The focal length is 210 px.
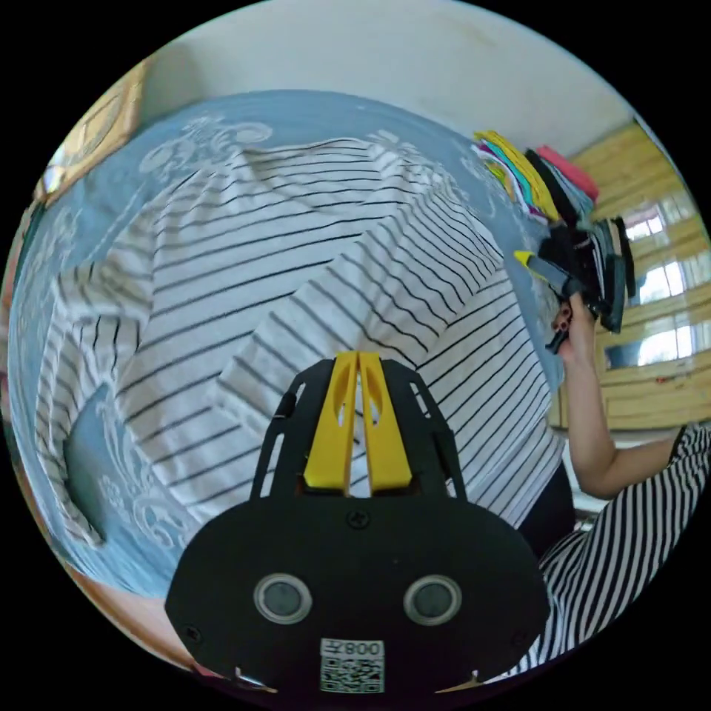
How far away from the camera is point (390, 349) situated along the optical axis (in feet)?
0.808

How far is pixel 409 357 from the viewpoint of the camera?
25.9 centimetres

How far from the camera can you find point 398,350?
0.247 meters
